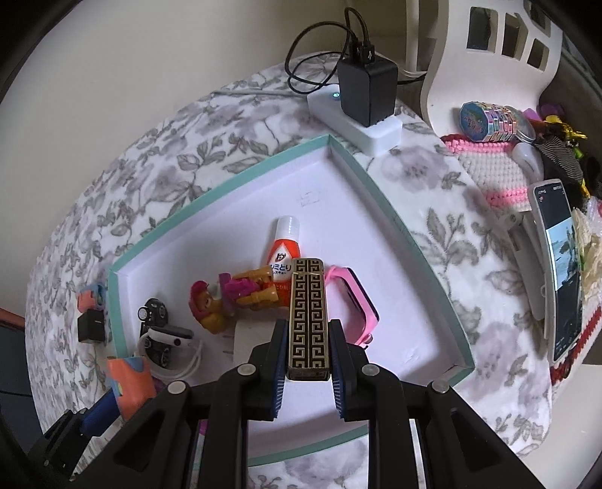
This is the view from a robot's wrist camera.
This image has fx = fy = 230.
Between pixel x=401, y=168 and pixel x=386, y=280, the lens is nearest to pixel x=386, y=280.
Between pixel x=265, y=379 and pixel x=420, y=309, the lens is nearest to pixel x=265, y=379.
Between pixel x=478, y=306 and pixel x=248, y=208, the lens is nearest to pixel x=478, y=306.
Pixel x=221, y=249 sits 0.211 m from the camera.
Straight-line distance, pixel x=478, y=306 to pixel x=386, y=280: 0.088 m.
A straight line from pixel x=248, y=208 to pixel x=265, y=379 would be 0.177 m long.
